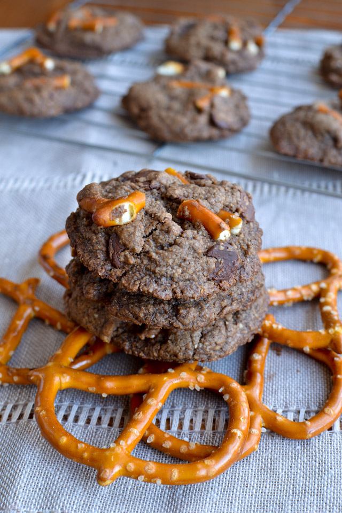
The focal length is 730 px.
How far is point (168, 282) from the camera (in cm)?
21.9
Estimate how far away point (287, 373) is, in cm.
25.4
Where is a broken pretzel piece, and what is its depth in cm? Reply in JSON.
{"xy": [114, 209], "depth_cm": 22.2}
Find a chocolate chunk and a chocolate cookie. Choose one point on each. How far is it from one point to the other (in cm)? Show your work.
Chocolate chunk: pixel (223, 261), depth ≈ 22.3 cm
Chocolate cookie: pixel (169, 339), depth ≈ 23.3 cm
Offset in the image plane ≈ 3.0 cm
Depth offset = 23.3 - 22.3 = 1.0 cm
Total distance = √(offset in the image plane² + depth offset²) = √(3.0² + 1.0²) = 3.2 cm
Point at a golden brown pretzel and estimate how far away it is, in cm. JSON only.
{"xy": [139, 420], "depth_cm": 22.2}
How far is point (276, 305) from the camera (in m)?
0.28
